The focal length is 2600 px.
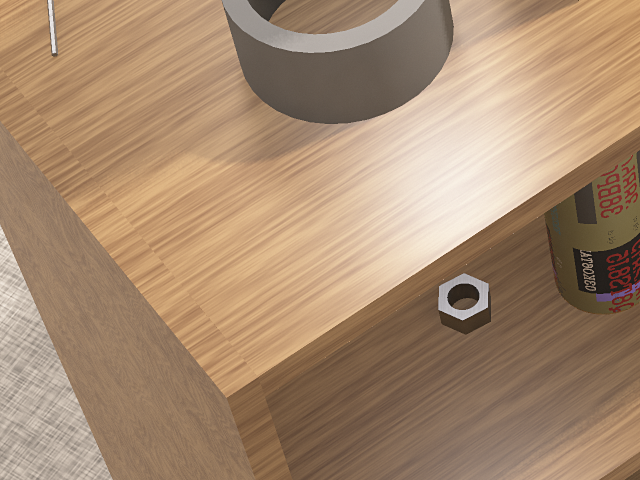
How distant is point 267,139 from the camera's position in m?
1.12

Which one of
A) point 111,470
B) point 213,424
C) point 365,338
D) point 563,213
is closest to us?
point 213,424

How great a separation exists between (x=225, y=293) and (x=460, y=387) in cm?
27.4

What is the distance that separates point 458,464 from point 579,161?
256mm

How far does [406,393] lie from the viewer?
52.19 inches

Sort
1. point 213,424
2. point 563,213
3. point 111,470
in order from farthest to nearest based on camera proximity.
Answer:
point 111,470, point 563,213, point 213,424

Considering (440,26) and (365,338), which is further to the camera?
(365,338)

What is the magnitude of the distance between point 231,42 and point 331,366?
9.61 inches

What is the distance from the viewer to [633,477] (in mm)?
1556

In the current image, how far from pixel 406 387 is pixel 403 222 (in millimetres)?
257

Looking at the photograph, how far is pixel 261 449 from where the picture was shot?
42.72 inches

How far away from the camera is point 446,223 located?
1080mm

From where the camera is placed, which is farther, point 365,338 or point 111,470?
point 111,470

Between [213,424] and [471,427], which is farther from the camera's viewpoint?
[471,427]

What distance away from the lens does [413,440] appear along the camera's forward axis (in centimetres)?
130.8

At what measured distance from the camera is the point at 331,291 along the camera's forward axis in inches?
42.10

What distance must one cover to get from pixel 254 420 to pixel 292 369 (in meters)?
0.03

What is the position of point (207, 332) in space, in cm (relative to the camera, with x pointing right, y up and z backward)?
(-4.6, -3.8, -106.7)

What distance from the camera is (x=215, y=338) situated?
1.06m

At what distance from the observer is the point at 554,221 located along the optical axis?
50.47 inches

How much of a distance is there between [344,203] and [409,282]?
1.94 inches

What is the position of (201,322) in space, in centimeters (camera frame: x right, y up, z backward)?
(-4.9, -3.4, -107.0)

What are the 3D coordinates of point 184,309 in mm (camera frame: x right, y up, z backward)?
(-56, -29, -1075)
